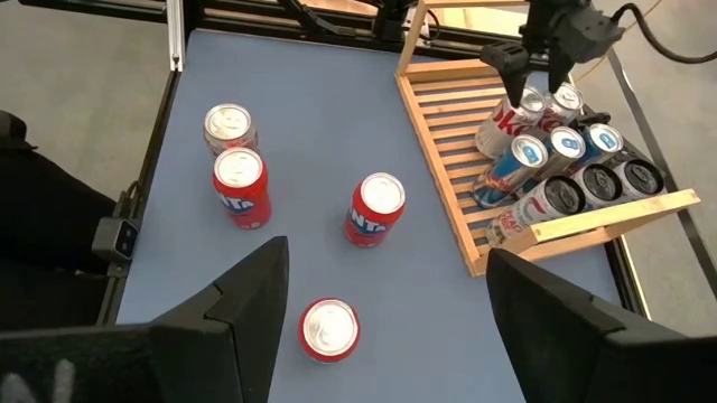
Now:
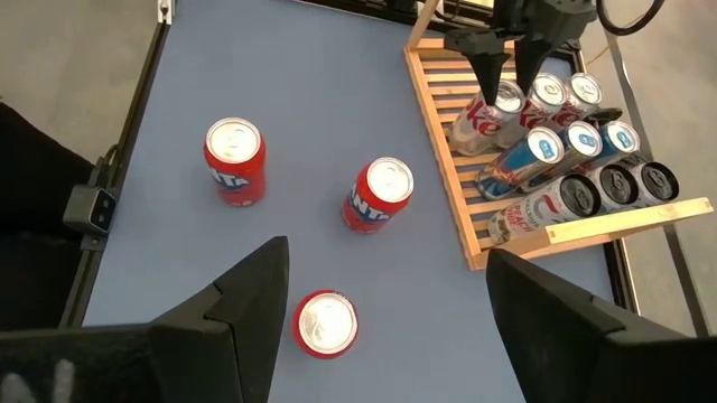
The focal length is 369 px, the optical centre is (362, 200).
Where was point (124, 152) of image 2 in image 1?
[144, 188]
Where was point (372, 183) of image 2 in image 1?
[366, 197]
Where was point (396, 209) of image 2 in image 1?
[391, 220]
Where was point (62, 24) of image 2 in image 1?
[87, 80]
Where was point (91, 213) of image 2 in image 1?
[115, 241]
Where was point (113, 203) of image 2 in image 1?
[135, 232]
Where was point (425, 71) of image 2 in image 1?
[415, 93]
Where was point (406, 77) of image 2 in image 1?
[398, 100]
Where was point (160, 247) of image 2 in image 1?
[178, 271]
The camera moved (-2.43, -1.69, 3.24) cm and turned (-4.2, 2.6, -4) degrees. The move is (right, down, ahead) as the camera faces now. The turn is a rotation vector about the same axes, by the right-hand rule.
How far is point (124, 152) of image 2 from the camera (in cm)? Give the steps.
Match in image 1: (144, 188)
Lens distortion: small
Corrected for the turn = (144, 188) rotated by (4.2, -2.6, 4) degrees = (122, 144)
Disparity in y = 144 - 152 = -8 px, too small to triangulate
Depth by eye ~ 46.3 cm
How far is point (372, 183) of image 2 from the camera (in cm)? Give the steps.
Match in image 1: (366, 197)
Lens distortion: small
Corrected for the turn = (366, 197) rotated by (4.2, -2.6, 4) degrees = (350, 170)
Disparity in x = 350 - 372 = -22 px
Pixels from centre = 350 - 362 = -12 px
Depth = (focal length * move right - pixels from centre * move ahead) / disparity = (369 * (-2.43) - (-12) * 3.24) / (-22) = (-896.67 - (-38.88)) / (-22) = -857.79 / (-22) = 39.0 cm
